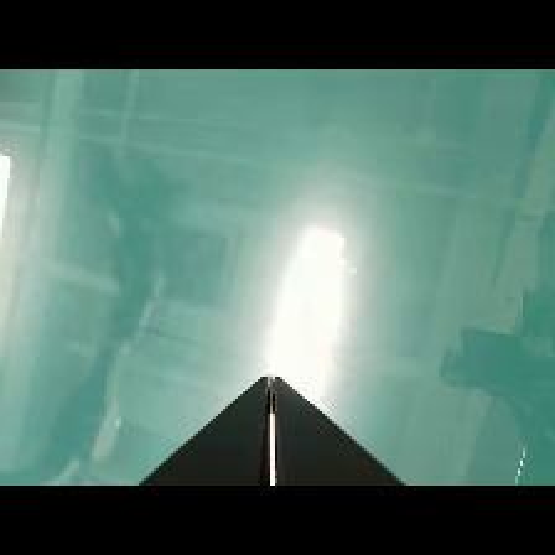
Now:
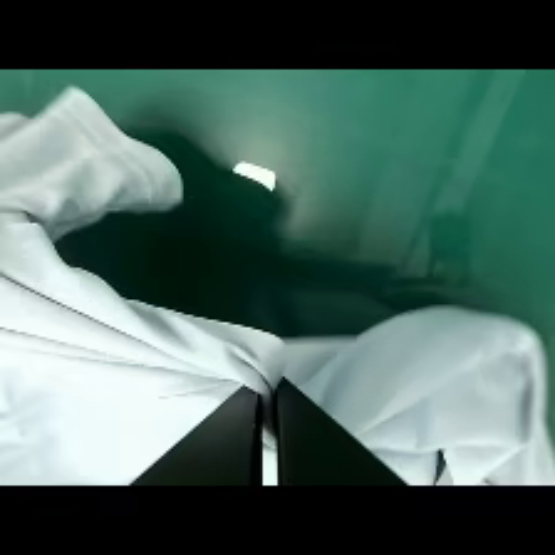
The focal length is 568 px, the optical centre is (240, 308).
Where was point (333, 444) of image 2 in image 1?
on the gripper
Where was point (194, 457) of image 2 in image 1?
on the gripper
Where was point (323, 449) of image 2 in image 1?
on the gripper
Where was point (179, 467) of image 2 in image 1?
on the gripper
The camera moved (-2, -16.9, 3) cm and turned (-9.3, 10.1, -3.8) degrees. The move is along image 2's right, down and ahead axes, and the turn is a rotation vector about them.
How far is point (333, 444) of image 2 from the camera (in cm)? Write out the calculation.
In image 1: it moves with the camera, so can't triangulate
Estimated depth ≈ 12.2 cm
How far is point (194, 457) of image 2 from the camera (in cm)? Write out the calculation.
In image 1: it moves with the camera, so can't triangulate
Estimated depth ≈ 11.4 cm
